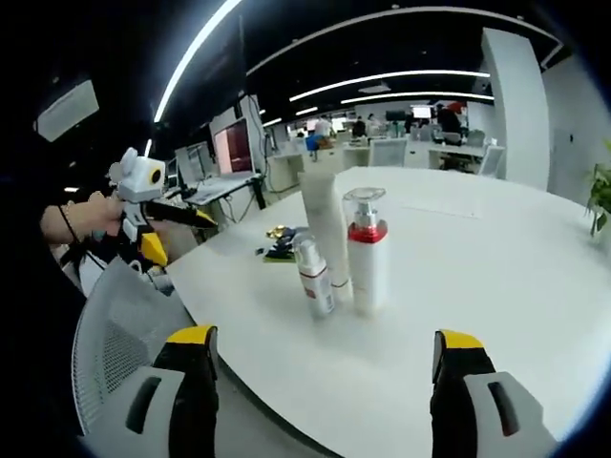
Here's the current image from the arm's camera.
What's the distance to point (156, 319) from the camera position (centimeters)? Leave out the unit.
22
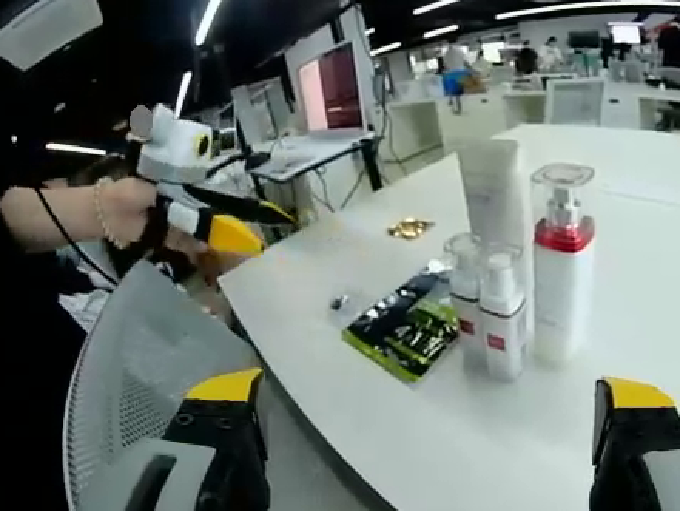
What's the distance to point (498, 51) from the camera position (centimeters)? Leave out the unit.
413
